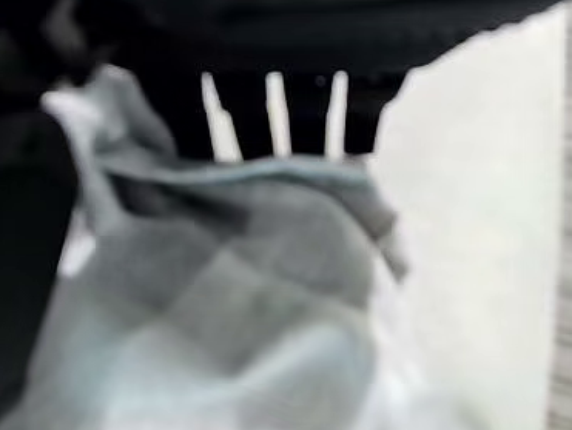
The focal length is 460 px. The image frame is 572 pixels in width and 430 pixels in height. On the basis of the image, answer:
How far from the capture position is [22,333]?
0.263ft

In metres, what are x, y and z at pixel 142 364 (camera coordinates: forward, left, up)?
(0.116, 0.034, -0.036)

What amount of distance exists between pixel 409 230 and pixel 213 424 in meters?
0.122

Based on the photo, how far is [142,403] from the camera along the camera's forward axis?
117 millimetres

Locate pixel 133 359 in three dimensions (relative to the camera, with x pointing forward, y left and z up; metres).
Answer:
(0.115, 0.036, -0.034)

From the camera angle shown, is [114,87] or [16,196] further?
[114,87]

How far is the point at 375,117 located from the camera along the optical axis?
0.397 feet

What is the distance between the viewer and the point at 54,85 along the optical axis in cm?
6.6

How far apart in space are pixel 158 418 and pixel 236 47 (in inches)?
3.69

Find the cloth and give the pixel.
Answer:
(261, 299)

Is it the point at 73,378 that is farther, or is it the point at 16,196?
the point at 73,378

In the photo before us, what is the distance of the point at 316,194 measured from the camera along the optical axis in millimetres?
126

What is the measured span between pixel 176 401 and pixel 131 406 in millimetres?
10

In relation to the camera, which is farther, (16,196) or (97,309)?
(97,309)

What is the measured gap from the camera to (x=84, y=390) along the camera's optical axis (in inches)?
4.36

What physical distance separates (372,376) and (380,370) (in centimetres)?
2.0

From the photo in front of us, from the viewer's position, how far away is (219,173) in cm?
11.7

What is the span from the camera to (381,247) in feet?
0.487
